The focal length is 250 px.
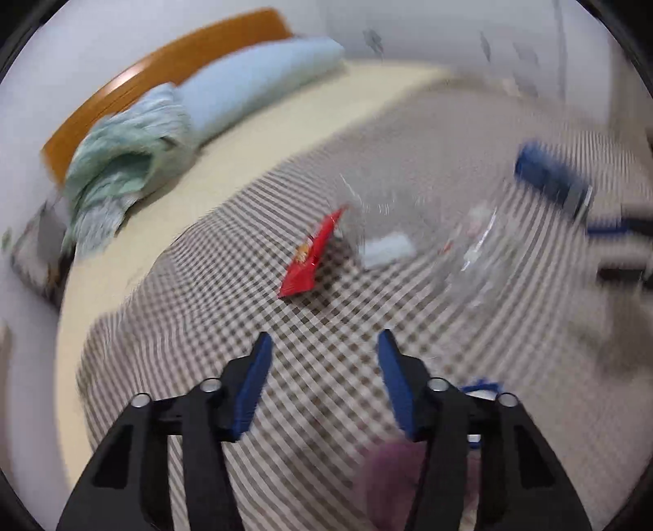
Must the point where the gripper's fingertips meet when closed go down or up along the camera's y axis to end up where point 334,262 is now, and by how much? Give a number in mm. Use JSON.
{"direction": "up", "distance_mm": 46}

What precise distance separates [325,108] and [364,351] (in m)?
0.657

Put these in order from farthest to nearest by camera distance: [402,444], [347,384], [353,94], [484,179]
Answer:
[353,94]
[484,179]
[347,384]
[402,444]

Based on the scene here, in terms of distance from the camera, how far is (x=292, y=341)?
21.5cm

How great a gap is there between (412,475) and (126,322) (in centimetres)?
35.6

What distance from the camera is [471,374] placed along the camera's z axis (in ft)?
0.509

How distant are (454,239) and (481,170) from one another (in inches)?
6.31

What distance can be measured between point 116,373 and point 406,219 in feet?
1.312

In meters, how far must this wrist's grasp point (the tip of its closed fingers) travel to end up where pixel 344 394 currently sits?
0.074

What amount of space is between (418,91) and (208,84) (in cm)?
71.5

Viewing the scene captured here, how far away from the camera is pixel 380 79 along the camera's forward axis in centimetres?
67.4

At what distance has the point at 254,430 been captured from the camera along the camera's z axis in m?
0.171

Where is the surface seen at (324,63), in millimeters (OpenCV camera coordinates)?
(5, -895, 793)

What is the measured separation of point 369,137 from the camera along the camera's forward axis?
1.356ft

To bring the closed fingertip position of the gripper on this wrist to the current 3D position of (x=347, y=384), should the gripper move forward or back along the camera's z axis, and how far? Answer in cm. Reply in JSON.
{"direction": "forward", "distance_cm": 4.9}

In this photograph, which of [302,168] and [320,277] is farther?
[302,168]

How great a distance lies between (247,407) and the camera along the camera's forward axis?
2.94 inches

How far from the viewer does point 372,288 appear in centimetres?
22.6

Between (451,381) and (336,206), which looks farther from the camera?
(336,206)

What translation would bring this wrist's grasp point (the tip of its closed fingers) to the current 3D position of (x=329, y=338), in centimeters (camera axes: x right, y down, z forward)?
(0.5, 1.9, 7.7)

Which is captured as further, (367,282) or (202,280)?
(202,280)

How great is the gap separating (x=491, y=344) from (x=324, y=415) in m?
0.142

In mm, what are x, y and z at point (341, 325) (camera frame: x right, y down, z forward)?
(15, 44, 211)

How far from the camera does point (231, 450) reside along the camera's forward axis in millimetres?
163

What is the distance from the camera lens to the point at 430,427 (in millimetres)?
60

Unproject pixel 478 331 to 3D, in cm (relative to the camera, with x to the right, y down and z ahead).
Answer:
(12.6, 4.7, 17.3)

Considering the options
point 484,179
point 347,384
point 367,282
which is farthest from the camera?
point 484,179
